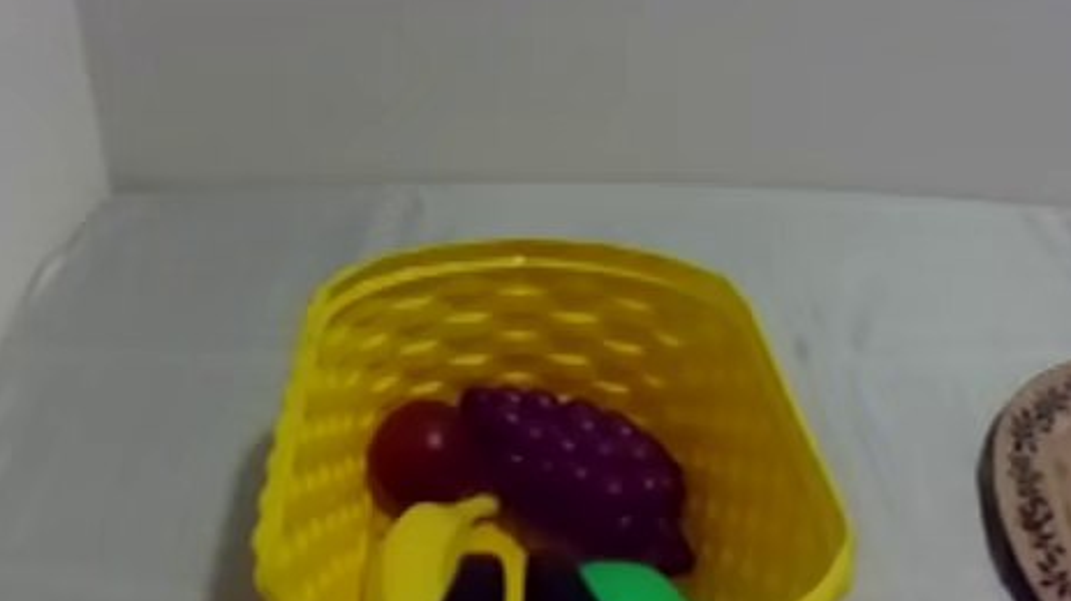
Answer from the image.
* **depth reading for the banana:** 13.9 inches
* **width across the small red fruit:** 1.8 inches
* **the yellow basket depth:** 16.0 inches
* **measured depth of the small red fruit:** 15.4 inches
